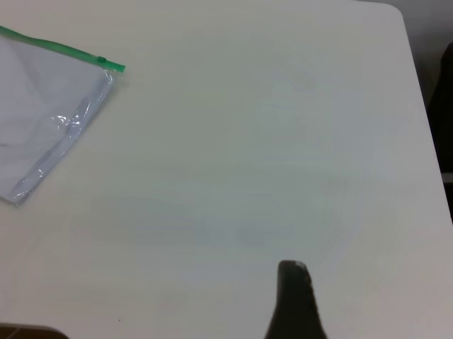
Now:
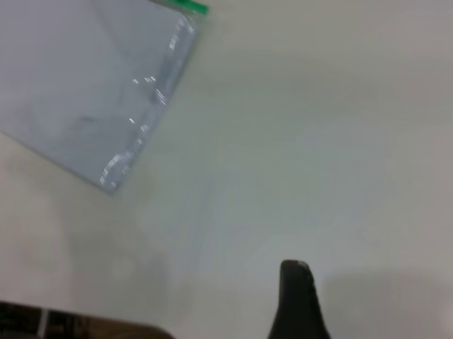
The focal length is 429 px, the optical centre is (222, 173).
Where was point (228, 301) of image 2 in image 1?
[124, 298]
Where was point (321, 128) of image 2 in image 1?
[213, 157]
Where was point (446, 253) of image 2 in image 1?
[311, 251]
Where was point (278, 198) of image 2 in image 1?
[176, 209]
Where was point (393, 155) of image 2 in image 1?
[268, 178]
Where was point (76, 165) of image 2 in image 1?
out of view
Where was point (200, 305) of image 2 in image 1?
[96, 303]
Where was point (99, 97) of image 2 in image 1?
[16, 125]
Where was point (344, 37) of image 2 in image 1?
[231, 97]
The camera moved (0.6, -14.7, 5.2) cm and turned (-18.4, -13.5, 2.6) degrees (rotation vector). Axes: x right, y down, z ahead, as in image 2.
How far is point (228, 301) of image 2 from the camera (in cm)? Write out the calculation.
In image 1: (124, 298)
Lens distortion: small
Corrected for the turn = (124, 298) rotated by (18.4, 13.5, -2.6) degrees = (232, 157)
Disparity in y = 157 - 301 = -144 px
Pixels from centre = 157 - 173 = -16 px
Depth = (focal length * move down - pixels from centre * move ahead) / disparity = (429 * (-14.7) - (-16) * 5.2) / (-144) = (-6306.3 - (-83.2)) / (-144) = -6223.1 / (-144) = 43.2 cm
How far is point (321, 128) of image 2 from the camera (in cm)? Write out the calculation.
In image 1: (213, 157)
Lens distortion: small
Corrected for the turn = (213, 157) rotated by (18.4, 13.5, -2.6) degrees = (315, 7)
Disparity in y = 7 - 128 = -121 px
Pixels from centre = 7 - 173 = -166 px
Depth = (focal length * move down - pixels from centre * move ahead) / disparity = (429 * (-14.7) - (-166) * 5.2) / (-121) = (-6306.3 - (-863.2)) / (-121) = -5443.1 / (-121) = 45.0 cm
